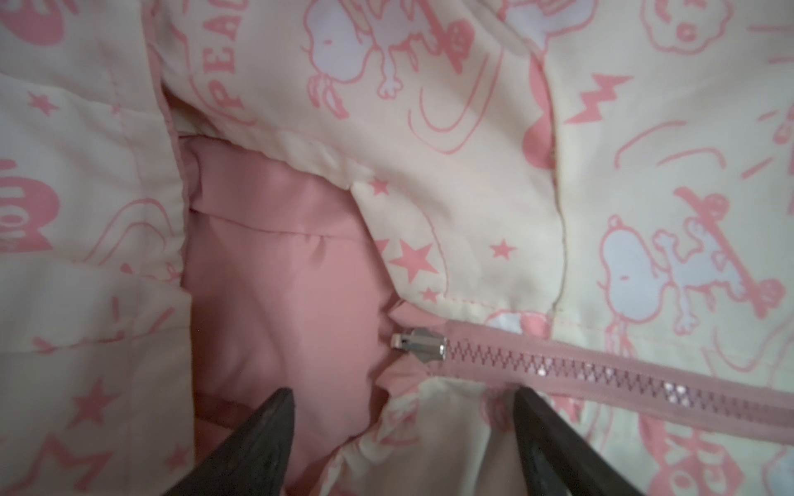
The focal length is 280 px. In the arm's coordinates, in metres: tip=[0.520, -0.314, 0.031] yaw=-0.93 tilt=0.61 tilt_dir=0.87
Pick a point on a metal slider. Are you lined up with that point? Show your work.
Metal slider: at (423, 346)
Where the gripper would land if lowered straight down: (402, 399)
Gap right in the image ≈ 0.007 m
Gap up in the image ≈ 0.018 m
Image right, in the arm's axes = (cos(yaw), sin(yaw)) = (cos(-0.93), sin(-0.93)) = (0.598, -0.802)
Image up, in the arm's axes = (-sin(yaw), cos(yaw)) = (0.802, 0.598)
Move = gap right × image right + gap up × image up = 0.007 × (0.598, -0.802) + 0.018 × (0.802, 0.598) = (0.019, 0.005) m
New position = tip + move = (0.520, -0.314) + (0.019, 0.005) = (0.539, -0.309) m
Length of the move = √(0.019² + 0.005²) = 0.01965 m
Lined up (within 0.02 m)? 0.01965 < 0.02, so yes
